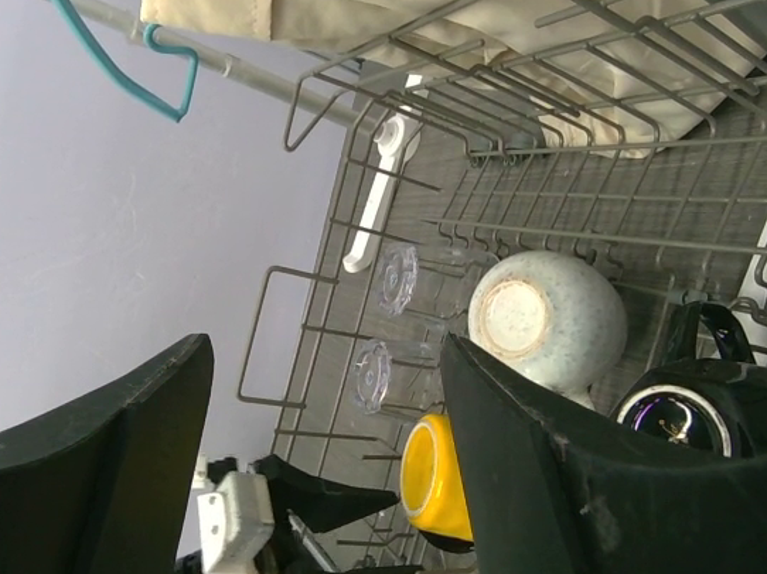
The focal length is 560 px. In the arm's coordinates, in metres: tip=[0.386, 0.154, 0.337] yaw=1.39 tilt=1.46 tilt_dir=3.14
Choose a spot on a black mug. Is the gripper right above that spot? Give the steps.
Black mug: at (726, 406)
Going straight down, the gripper lands at: (666, 422)
Offset right in the image ≈ 0.024 m
Offset up in the image ≈ 0.001 m
Image right, in the arm's axes = (cos(yaw), sin(yaw)) = (cos(1.39), sin(1.39)) = (0.180, 0.984)
Image up, in the arm's axes = (-sin(yaw), cos(yaw)) = (-0.984, 0.180)
Move = offset right × image right + offset up × image up = 0.024 × (0.180, 0.984) + 0.001 × (-0.984, 0.180) = (0.003, 0.024) m
New position = tip + move = (0.386, 0.154) + (0.003, 0.024) = (0.389, 0.178) m
Distance to move = √(0.003² + 0.024²) = 0.024 m
Lined up (within 0.02 m)? 0.024 ≥ 0.02, so no
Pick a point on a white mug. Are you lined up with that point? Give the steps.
White mug: at (546, 314)
Going straight down, the gripper lands at: (666, 422)
Offset right in the image ≈ -0.069 m
Offset up in the image ≈ 0.084 m
Image right, in the arm's axes = (cos(yaw), sin(yaw)) = (cos(1.39), sin(1.39)) = (0.180, 0.984)
Image up, in the arm's axes = (-sin(yaw), cos(yaw)) = (-0.984, 0.180)
Move = offset right × image right + offset up × image up = -0.069 × (0.180, 0.984) + 0.084 × (-0.984, 0.180) = (-0.095, -0.053) m
New position = tip + move = (0.386, 0.154) + (-0.095, -0.053) = (0.291, 0.101) m
Distance to move = √((-0.095)² + (-0.053)²) = 0.109 m
Lined up (within 0.02 m)? 0.109 ≥ 0.02, so no
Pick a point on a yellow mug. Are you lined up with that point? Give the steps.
Yellow mug: at (433, 499)
Going straight down, the gripper lands at: (666, 422)
Offset right in the image ≈ -0.182 m
Offset up in the image ≈ -0.010 m
Image right, in the arm's axes = (cos(yaw), sin(yaw)) = (cos(1.39), sin(1.39)) = (0.180, 0.984)
Image up, in the arm's axes = (-sin(yaw), cos(yaw)) = (-0.984, 0.180)
Move = offset right × image right + offset up × image up = -0.182 × (0.180, 0.984) + (-0.010) × (-0.984, 0.180) = (-0.023, -0.181) m
New position = tip + move = (0.386, 0.154) + (-0.023, -0.181) = (0.363, -0.027) m
Distance to move = √((-0.023)² + (-0.181)²) = 0.182 m
Lined up (within 0.02 m)? 0.182 ≥ 0.02, so no
